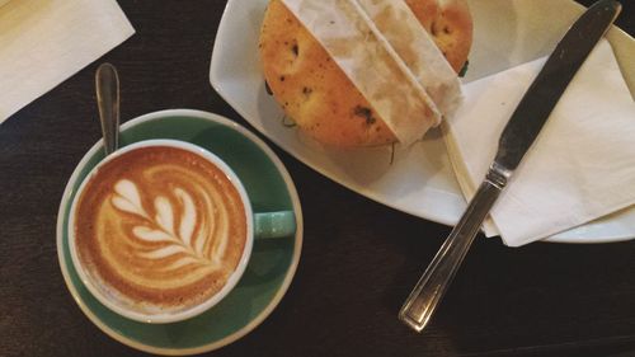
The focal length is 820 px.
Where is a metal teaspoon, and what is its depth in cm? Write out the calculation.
Position in the image: (108, 104)
Opposite edges: (106, 64), (111, 153)
Size in pixels = sqrt((111 - 106)^2 + (153 - 64)^2) = 89 px
True size ≈ 5.4 cm
Depth = focal length * true size / size in pixels = 820 * 5.4 / 89 = 49.8 cm
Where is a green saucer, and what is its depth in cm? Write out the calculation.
Position in the image: (263, 254)
Opposite edges: (174, 353), (227, 120)
Size in pixels = sqrt((227 - 174)^2 + (353 - 120)^2) = 239 px
True size ≈ 14.3 cm
Depth = focal length * true size / size in pixels = 820 * 14.3 / 239 = 49.1 cm
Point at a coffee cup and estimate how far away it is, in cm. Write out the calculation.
Position in the image: (165, 231)
Opposite edges: (69, 242), (292, 214)
Size in pixels = sqrt((292 - 69)^2 + (242 - 214)^2) = 225 px
True size ≈ 12.3 cm
Depth = focal length * true size / size in pixels = 820 * 12.3 / 225 = 44.8 cm
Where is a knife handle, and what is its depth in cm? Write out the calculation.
Position in the image: (452, 253)
Opposite edges: (409, 325), (502, 169)
Size in pixels = sqrt((502 - 409)^2 + (325 - 169)^2) = 182 px
True size ≈ 10.9 cm
Depth = focal length * true size / size in pixels = 820 * 10.9 / 182 = 49.1 cm
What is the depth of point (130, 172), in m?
0.456
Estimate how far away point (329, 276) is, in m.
0.504
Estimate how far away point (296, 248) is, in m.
0.487
